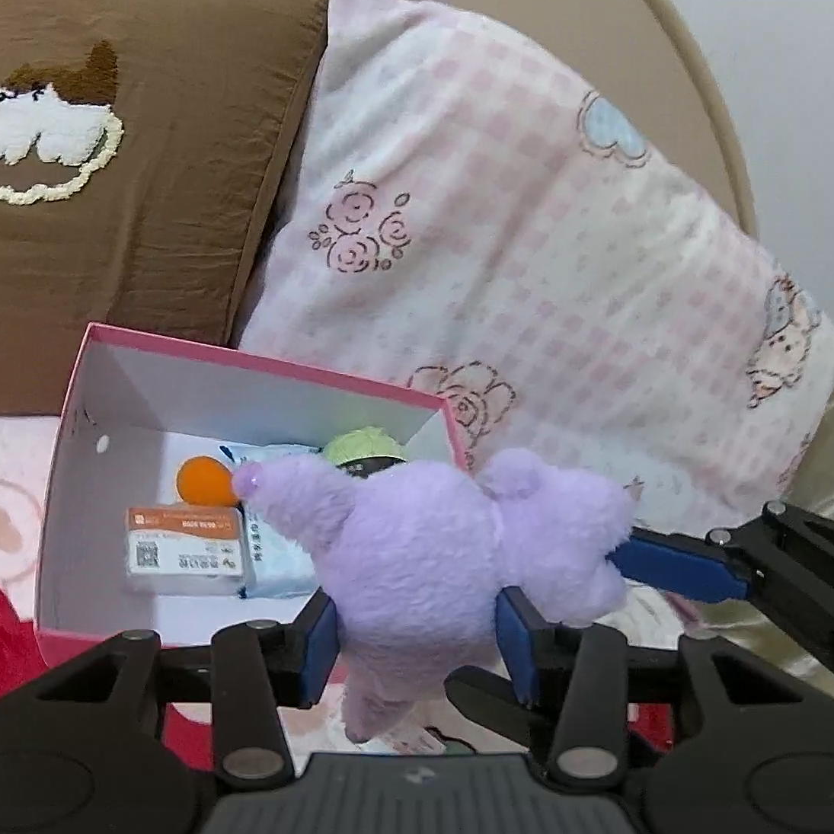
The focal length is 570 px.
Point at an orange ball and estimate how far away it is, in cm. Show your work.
Position in the image: (205, 481)
Endpoints: (206, 506), (208, 456)
Apparent span = sqrt((208 - 206)^2 + (506 - 456)^2) = 50 px
True span: about 3.6 cm
Distance = focal length * true span / apparent span = 570 * 3.6 / 50 = 41.0 cm
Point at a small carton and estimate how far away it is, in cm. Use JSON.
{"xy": [182, 550], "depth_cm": 35.4}
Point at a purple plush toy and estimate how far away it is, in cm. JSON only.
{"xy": [441, 560], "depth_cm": 13.7}
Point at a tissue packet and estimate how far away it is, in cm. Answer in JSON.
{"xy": [277, 560], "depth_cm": 40.1}
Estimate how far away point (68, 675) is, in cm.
7.4
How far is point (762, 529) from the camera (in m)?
0.157
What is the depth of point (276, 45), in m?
0.298
